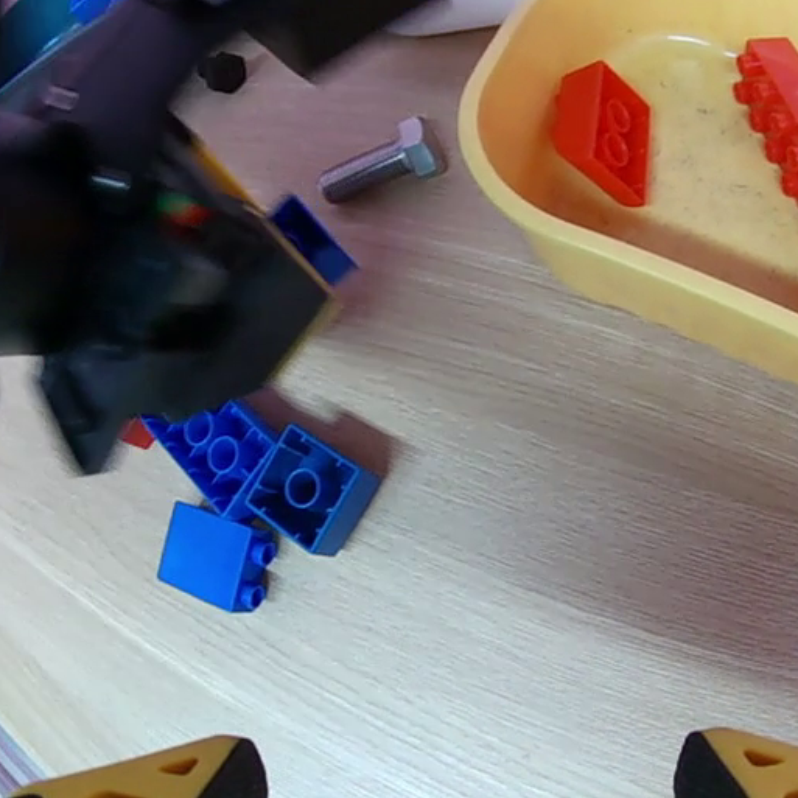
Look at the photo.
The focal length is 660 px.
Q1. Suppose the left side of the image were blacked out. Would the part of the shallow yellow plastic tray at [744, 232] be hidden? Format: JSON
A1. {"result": "no"}

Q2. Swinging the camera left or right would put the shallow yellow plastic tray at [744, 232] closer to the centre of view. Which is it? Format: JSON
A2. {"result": "right"}

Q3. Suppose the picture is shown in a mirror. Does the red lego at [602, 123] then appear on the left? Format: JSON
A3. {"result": "yes"}

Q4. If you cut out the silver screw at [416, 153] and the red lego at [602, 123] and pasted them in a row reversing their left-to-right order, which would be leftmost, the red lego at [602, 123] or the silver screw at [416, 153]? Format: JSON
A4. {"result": "the red lego"}

